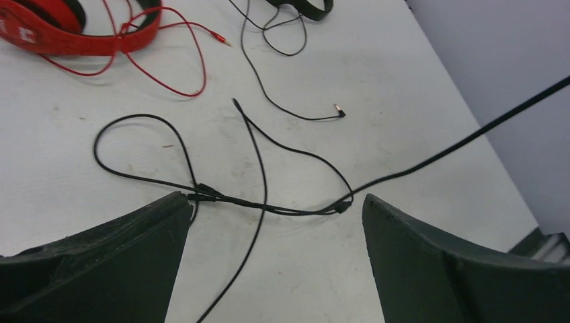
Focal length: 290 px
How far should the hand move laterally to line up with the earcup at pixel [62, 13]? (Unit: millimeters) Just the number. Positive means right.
-230
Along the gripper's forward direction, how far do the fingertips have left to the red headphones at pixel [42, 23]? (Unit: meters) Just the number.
0.210
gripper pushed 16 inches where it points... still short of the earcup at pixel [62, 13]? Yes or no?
No.
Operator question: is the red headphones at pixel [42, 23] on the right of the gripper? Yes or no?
No.
